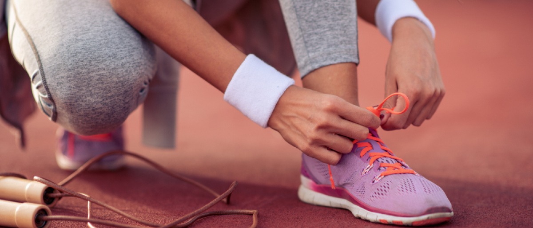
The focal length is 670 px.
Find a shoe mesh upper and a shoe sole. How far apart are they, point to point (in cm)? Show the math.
Shoe mesh upper: pixel (382, 190), depth: about 86.4 cm
Shoe sole: pixel (364, 212), depth: about 87.6 cm
Gap in the image plane: about 3.8 cm
Depth gap = 87.6 - 86.4 = 1.2 cm
Total distance = sqrt(gap in the image plane^2 + depth gap^2) = sqrt(3.8^2 + 1.2^2) = 4.0 cm
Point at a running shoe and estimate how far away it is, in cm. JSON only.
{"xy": [89, 150], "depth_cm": 126.6}
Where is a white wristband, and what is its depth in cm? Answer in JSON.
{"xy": [256, 89], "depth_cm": 87.1}
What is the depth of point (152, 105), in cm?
126.1
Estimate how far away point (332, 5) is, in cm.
93.5
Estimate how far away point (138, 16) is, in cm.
92.0
